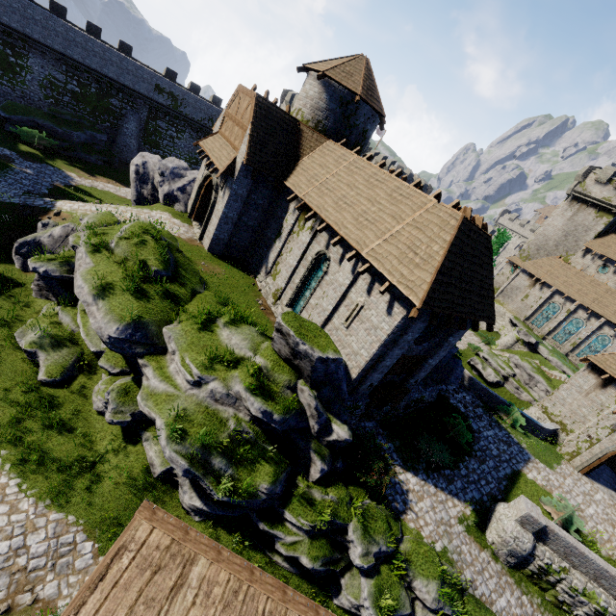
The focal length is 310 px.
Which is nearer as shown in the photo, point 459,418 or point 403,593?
point 403,593

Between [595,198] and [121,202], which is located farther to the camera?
[595,198]

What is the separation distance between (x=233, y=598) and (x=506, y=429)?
69.1 ft

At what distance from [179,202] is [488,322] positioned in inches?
853

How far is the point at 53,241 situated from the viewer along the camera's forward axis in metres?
16.1

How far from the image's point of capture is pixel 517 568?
15.0 m

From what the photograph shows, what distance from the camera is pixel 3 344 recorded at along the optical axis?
12719 millimetres

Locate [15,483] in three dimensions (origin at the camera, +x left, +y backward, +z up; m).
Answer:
(9.05, -9.54, -5.44)

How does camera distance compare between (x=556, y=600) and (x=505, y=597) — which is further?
(x=556, y=600)

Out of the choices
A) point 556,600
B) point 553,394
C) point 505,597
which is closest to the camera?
point 505,597

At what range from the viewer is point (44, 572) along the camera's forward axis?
28.5 ft

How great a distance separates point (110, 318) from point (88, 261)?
353 cm

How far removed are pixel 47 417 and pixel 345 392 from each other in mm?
11052

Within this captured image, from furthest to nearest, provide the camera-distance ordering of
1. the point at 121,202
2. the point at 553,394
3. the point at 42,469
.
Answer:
the point at 121,202 > the point at 553,394 > the point at 42,469

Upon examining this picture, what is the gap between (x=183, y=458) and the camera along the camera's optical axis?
9.91 meters

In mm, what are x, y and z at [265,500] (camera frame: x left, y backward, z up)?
(1447, -10406, -6488)

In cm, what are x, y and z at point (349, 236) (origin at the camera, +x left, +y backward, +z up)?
(-186, -1371, 319)

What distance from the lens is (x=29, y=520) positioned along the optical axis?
29.8 feet

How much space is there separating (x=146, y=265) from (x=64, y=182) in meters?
20.7

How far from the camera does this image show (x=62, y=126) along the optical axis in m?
29.9

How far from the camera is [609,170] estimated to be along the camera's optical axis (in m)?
38.4

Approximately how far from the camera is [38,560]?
28.6ft

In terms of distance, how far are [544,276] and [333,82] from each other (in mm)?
38298
